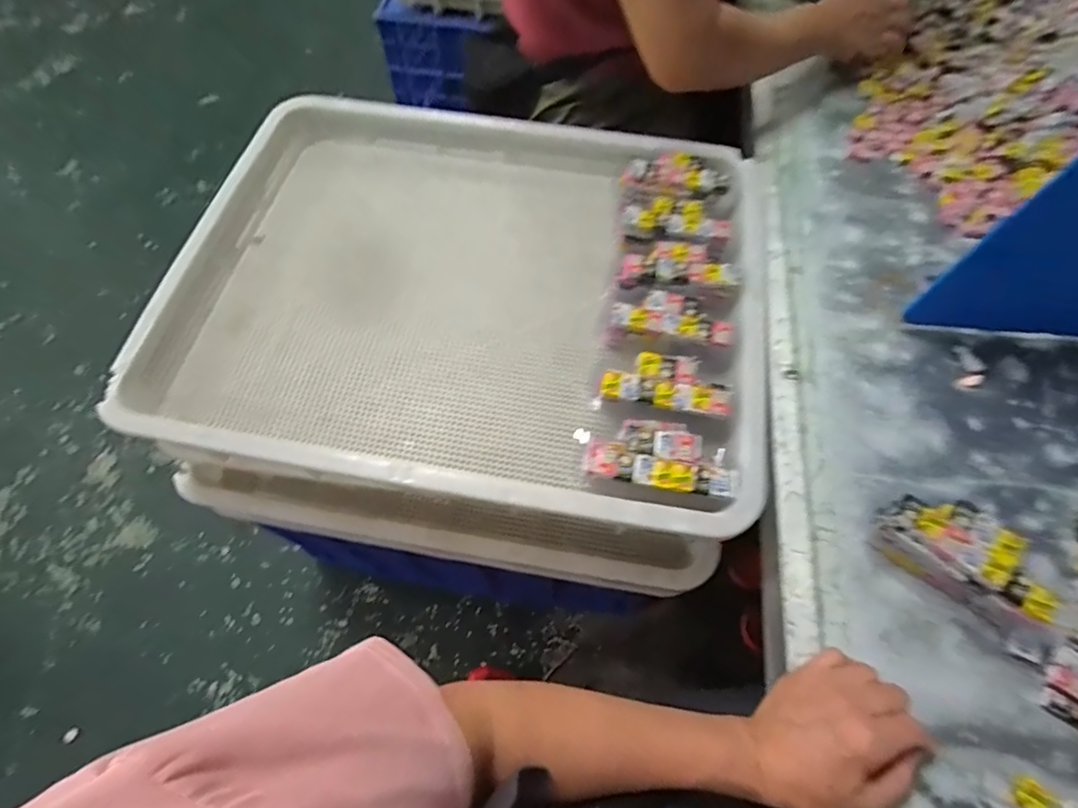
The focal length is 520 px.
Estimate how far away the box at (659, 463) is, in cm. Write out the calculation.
Edge pixels: (586, 443), (735, 473)
Physical span ≈ 13.8 cm
Span in the image = √((735 - 586)² + (473 - 443)²) = 152 px
Depth = focal length × physical span / span in the image = 520 × 13.8 / 152 = 47.2 cm
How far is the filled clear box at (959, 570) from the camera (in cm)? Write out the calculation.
Edge pixels: (888, 506), (1064, 611)
Physical span ≈ 16.7 cm
Span in the image = √((1064 - 888)² + (611 - 506)²) = 205 px
Depth = focal length × physical span / span in the image = 520 × 16.7 / 205 = 42.4 cm
